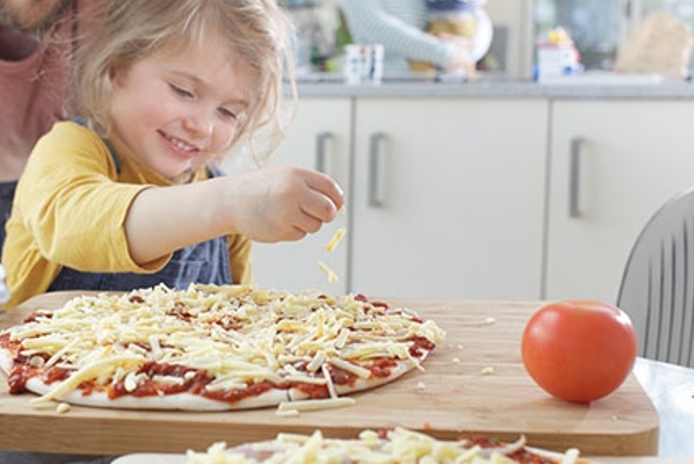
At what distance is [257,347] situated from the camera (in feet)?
3.53

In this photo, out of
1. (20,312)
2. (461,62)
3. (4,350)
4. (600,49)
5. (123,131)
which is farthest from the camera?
(600,49)

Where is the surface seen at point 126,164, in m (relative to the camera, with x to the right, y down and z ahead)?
(-0.34, -0.10, 1.70)

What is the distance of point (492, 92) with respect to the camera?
10.8ft

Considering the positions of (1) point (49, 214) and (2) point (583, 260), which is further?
(2) point (583, 260)

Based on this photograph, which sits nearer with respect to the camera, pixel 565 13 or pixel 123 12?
pixel 123 12

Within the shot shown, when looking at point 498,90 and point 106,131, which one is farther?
point 498,90

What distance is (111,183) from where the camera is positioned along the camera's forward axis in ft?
4.68

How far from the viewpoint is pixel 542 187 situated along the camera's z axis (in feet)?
10.9

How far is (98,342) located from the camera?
1.08m

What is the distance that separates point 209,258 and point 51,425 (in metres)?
0.82

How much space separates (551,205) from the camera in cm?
331

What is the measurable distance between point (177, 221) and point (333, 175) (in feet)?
7.08

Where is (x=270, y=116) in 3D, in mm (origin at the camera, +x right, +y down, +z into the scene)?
(-128, -191, 1850)

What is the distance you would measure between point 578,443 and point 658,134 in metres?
2.38

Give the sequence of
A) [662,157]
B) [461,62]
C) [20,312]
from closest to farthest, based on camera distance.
1. [20,312]
2. [662,157]
3. [461,62]

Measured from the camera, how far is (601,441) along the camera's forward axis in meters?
0.95

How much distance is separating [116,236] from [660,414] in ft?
2.15

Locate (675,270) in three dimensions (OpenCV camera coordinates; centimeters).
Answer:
(46, 5, 159)

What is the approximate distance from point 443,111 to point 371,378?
2361 mm

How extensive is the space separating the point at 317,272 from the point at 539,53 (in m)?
1.12

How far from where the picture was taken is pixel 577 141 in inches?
128

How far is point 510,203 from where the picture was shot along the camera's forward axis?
3.35 metres
